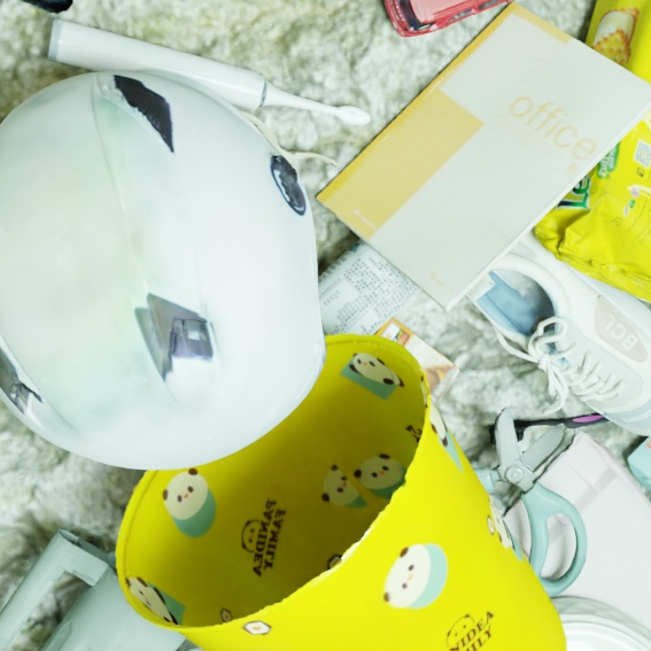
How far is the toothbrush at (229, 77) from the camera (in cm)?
71.3
